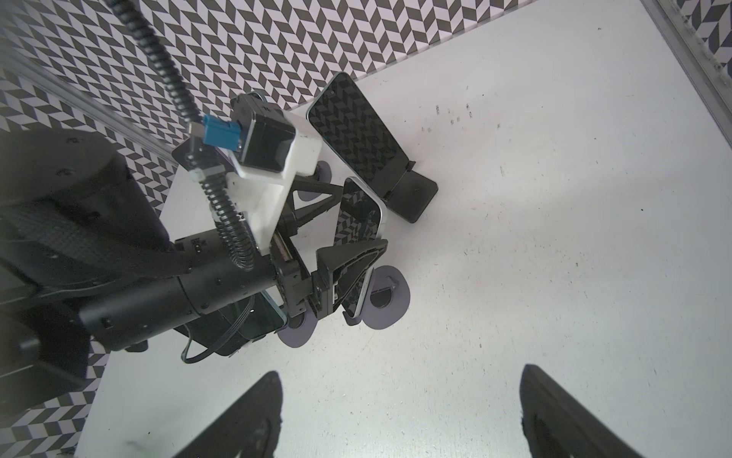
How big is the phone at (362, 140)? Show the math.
Actual size: about 19.6 cm
Opposite edges: (322, 90), (421, 213)
Apparent size = sqrt((421 - 322)^2 + (213 - 90)^2) = 158 px
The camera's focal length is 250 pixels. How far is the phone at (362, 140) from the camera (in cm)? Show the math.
Distance = focal length * actual size / apparent size = 250 * 19.6 / 158 = 31.0 cm
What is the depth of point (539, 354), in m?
0.274
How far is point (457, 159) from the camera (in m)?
0.393
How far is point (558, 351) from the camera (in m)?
0.269
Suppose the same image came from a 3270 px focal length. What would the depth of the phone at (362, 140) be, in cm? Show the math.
Distance = focal length * actual size / apparent size = 3270 * 19.6 / 158 = 405.6 cm
